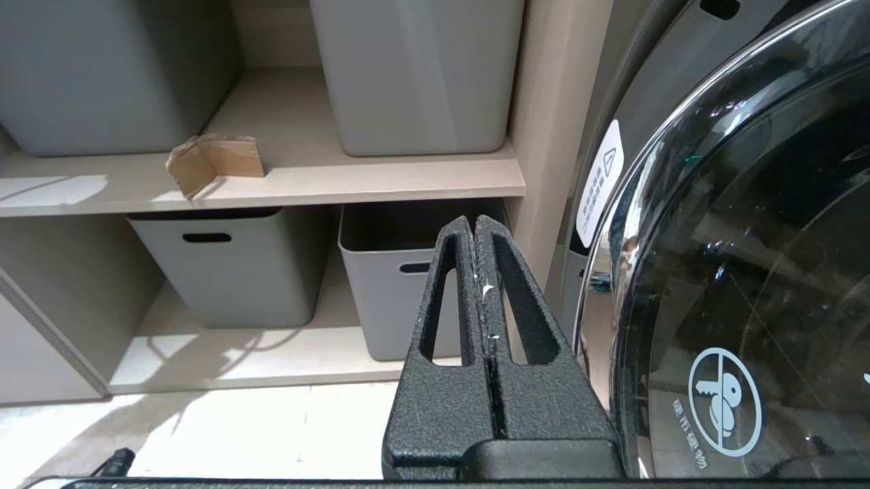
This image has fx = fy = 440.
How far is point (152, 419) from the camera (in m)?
0.765
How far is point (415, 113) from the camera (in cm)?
54.5
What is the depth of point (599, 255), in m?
0.305
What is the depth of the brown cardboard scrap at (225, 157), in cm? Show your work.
Actual size: about 10.2 cm
Edge pixels: (170, 174), (256, 148)
Size in the image = sqrt((256 - 170)^2 + (174 - 148)^2) = 90 px
Depth = focal length * actual size / size in the image = 440 * 10.2 / 90 = 49.9 cm
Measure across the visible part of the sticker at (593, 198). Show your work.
Actual size: about 8.2 cm
Edge pixels: (579, 236), (620, 134)
Size in the image = sqrt((620 - 579)^2 + (236 - 134)^2) = 110 px
